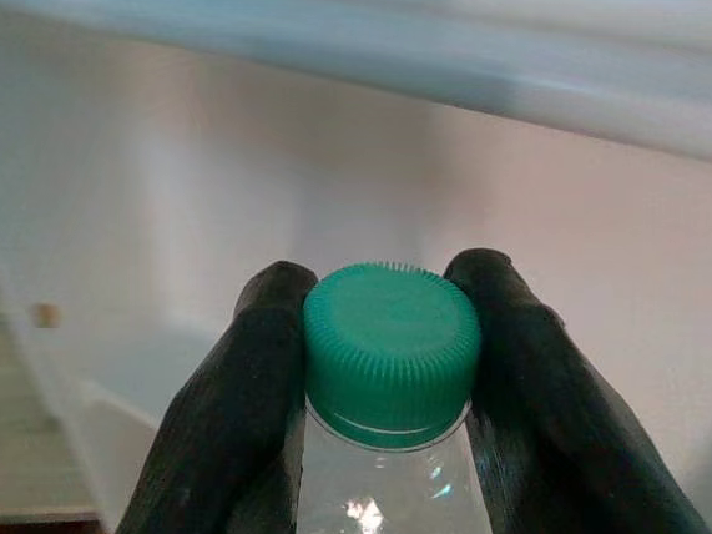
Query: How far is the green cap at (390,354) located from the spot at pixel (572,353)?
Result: ~2.5 cm
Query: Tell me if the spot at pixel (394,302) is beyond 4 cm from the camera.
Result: yes
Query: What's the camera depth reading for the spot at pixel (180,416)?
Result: ~6.1 cm
